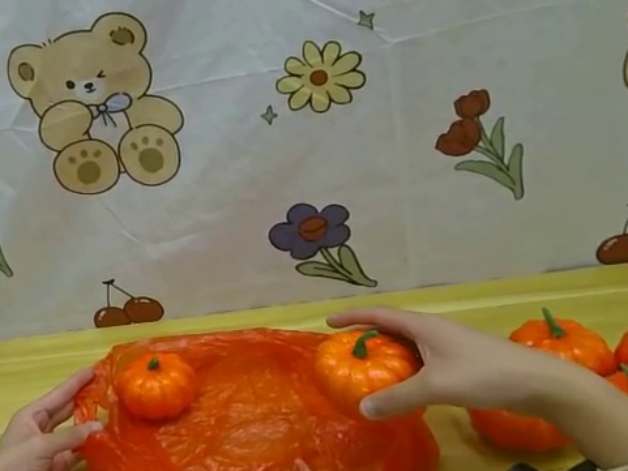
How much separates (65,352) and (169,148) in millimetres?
331

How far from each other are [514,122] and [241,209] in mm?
309

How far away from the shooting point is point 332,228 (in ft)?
2.494

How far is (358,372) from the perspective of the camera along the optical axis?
1.638 feet

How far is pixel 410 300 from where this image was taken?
0.777 metres

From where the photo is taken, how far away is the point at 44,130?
649 mm

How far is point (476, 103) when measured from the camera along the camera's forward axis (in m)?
0.713

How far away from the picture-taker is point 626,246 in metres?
0.829

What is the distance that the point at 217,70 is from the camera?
25.85 inches

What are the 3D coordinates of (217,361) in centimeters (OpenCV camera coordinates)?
(-11.0, 16.0, 71.1)

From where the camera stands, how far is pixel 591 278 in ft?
2.642

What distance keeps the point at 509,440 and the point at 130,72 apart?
52.5 centimetres

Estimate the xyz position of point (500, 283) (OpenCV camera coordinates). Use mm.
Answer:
(211, 61, 813)

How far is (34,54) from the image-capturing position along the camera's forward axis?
0.605 metres

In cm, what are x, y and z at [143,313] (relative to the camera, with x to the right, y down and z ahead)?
(-22.4, 11.8, 80.2)

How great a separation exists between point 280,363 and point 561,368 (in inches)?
13.26
